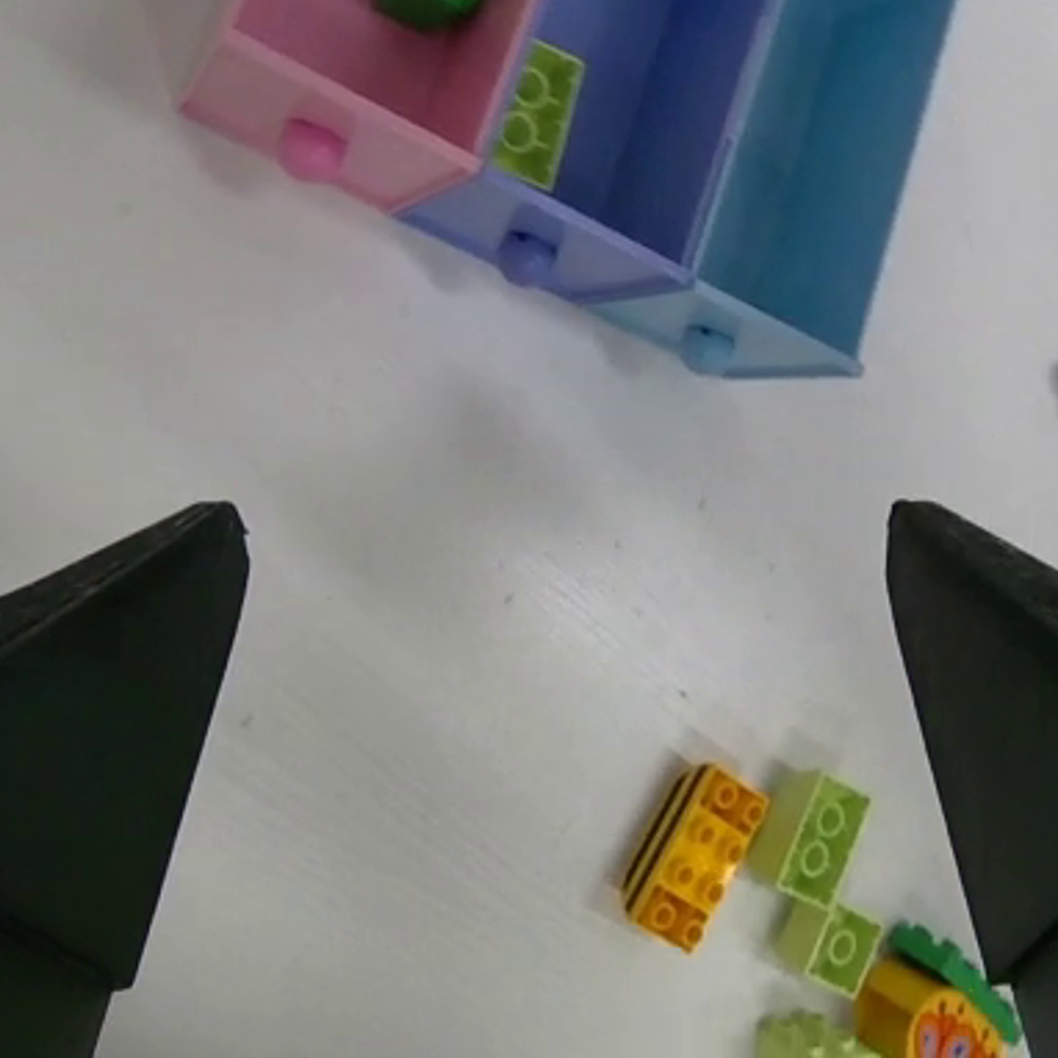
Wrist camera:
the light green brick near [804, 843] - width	38 mm
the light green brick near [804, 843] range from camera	421 mm
